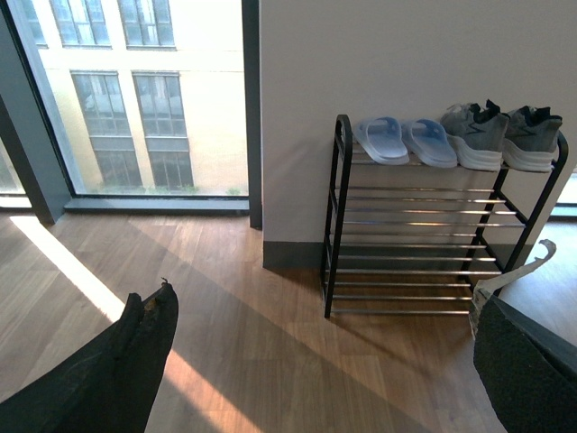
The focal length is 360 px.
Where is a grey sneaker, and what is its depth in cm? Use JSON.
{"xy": [529, 143], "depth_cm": 75.2}
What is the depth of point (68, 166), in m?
1.526
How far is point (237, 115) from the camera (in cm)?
141.8
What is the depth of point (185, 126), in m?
1.455
